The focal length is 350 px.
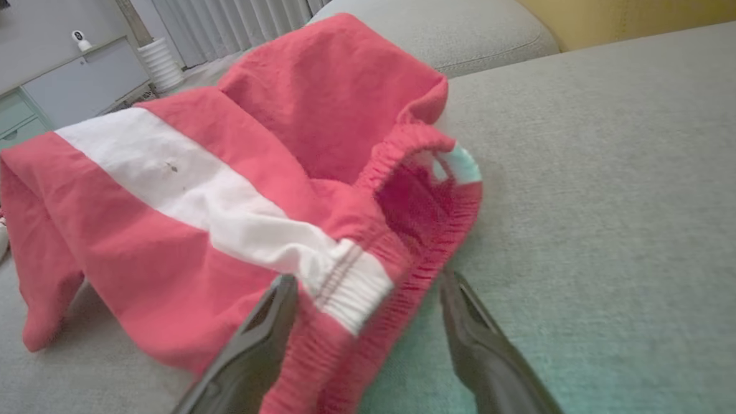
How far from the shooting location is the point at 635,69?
0.252 meters

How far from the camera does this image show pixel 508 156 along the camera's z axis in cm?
20.2

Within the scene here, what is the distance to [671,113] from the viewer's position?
19.5 centimetres

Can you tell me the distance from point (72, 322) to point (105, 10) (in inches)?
150.26

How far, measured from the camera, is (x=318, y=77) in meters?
0.197

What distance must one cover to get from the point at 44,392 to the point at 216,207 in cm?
14.8

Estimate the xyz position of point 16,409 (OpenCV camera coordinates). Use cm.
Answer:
(-18.6, 10.5, 16.3)

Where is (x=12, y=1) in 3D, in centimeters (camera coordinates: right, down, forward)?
(-228.3, -133.3, 228.2)

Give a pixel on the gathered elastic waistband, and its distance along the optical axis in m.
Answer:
(362, 284), 0.105 m

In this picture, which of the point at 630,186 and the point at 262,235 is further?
the point at 630,186

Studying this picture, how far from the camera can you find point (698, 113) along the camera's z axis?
190 millimetres

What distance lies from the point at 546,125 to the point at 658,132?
2.15 inches

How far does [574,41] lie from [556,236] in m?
0.485

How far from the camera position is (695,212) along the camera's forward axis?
14.0 cm

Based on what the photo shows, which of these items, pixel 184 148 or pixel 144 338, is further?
pixel 184 148

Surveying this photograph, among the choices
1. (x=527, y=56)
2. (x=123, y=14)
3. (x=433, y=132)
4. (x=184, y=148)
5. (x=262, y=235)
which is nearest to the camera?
(x=262, y=235)

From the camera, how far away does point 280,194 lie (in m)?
0.140

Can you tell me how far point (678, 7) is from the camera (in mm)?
399
